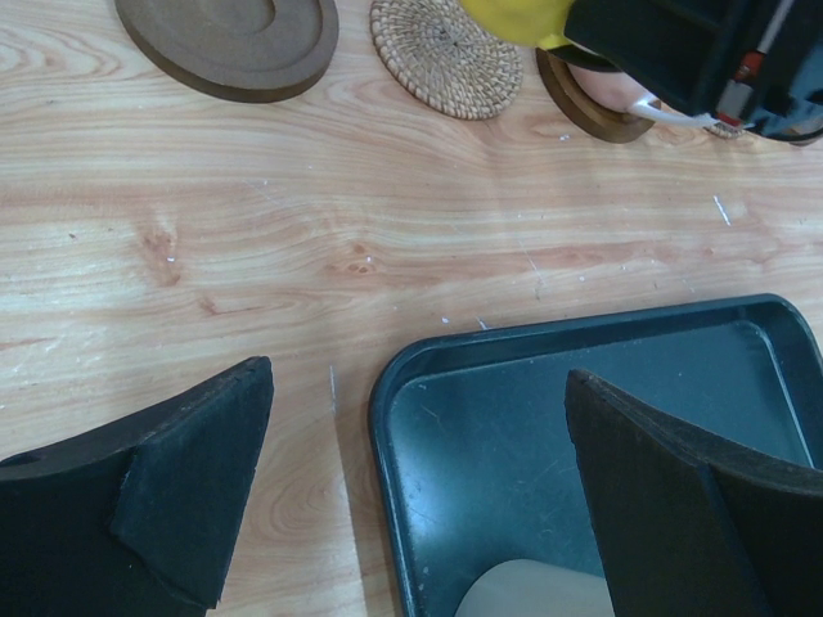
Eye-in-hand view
Question: How far is the yellow cup at (x=524, y=22) from where the fingertips are? Tell me briefly.
Answer: approx 16.3 centimeters

Question: Is the black tray at (x=472, y=444) less than 30 centimeters from where the fingers end? Write 1 for yes and 0 for no.
Answer: 1

Question: Looking down the gripper's axis, how far ahead of the tips is the bare woven tan coaster at (x=441, y=57)? Tell me briefly.
Answer: Something like 23.8 centimeters.

